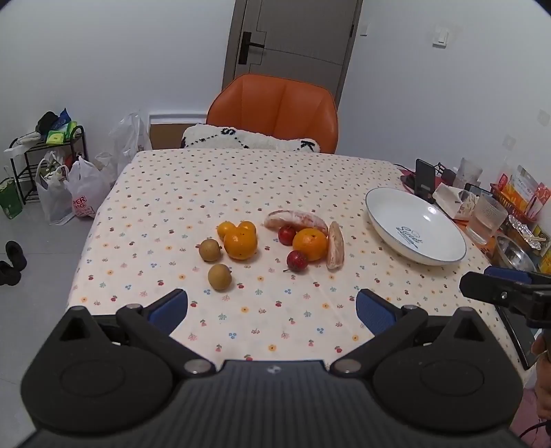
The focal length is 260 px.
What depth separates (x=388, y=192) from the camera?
1.505 ft

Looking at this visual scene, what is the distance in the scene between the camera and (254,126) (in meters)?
0.91

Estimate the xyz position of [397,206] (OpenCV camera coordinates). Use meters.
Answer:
(0.242, -0.046, 0.459)

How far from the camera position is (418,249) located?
0.38 m

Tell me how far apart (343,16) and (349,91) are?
0.61 meters

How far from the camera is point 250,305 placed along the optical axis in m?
0.26

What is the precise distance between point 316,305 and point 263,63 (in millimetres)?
1703

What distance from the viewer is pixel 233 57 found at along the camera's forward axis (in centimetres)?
138.7

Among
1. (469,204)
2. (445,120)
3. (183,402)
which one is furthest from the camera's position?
(445,120)

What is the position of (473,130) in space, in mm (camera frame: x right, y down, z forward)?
(855, -431, 788)

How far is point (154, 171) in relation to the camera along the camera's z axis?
44.7 centimetres

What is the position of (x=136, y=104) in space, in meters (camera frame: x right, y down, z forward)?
(-0.927, -0.851, 1.397)

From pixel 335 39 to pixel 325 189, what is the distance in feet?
5.39

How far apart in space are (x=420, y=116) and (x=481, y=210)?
2.893ft

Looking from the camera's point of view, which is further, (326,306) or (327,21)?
(327,21)

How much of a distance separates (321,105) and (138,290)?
32.64 inches

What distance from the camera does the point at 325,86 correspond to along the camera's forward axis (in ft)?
5.49

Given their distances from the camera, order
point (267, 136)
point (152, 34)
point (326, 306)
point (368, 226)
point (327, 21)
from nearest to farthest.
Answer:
point (326, 306) → point (368, 226) → point (267, 136) → point (152, 34) → point (327, 21)

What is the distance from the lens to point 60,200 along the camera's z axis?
115.8cm

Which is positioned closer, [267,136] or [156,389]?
[156,389]

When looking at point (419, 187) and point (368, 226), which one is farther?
point (419, 187)

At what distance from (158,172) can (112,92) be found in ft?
4.74

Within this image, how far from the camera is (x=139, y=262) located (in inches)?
10.77
